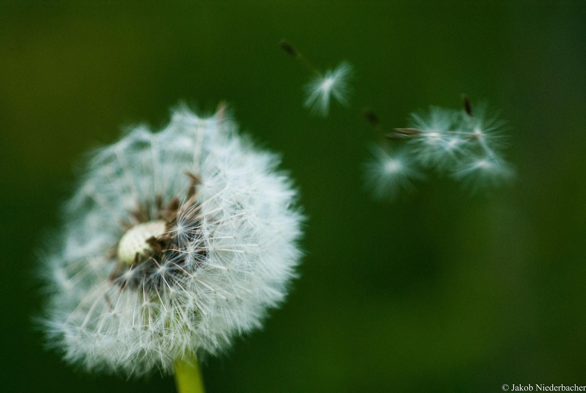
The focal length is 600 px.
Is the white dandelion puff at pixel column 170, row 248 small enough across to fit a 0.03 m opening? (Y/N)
N.
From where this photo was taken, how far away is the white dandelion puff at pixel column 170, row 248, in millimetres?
90 mm.
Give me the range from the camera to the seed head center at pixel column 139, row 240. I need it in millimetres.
91 mm.
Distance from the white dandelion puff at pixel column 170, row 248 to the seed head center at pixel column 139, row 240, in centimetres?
0.5 cm.
